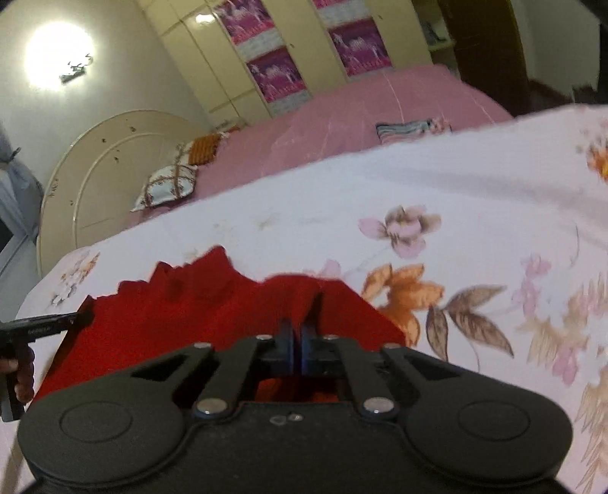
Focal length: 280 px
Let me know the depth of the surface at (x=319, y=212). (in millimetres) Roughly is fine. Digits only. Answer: 262
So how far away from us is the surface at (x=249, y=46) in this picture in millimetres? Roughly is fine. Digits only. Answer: 1898
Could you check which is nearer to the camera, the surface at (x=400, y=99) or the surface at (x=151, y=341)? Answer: surface at (x=151, y=341)
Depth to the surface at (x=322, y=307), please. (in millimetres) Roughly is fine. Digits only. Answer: 138
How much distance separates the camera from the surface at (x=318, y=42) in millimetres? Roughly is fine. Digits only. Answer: 1822
